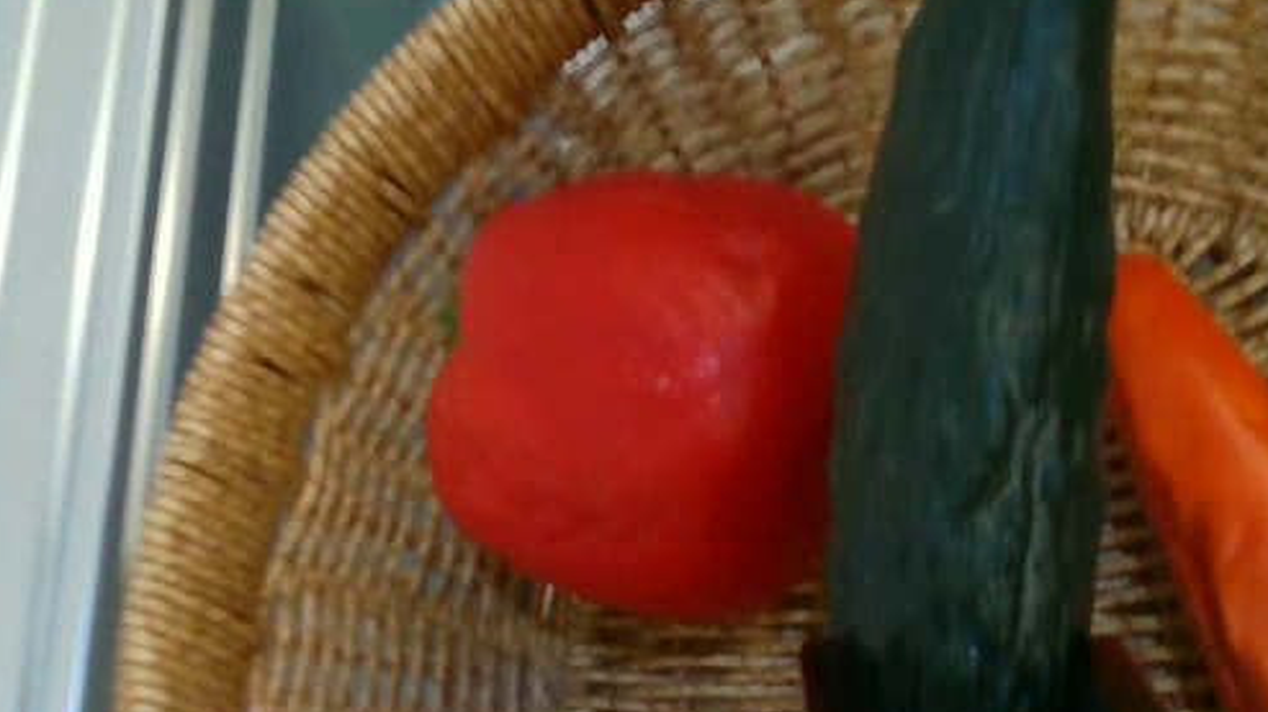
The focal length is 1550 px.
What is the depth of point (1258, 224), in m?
0.264
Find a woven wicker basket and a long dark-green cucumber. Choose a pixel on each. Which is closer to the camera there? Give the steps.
Woven wicker basket: at (245, 618), depth ≈ 25.8 cm
Long dark-green cucumber: at (991, 356), depth ≈ 16.3 cm
Compare the depths: 16.3 < 25.8
Answer: long dark-green cucumber
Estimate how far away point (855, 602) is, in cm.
17.4
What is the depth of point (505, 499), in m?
0.235
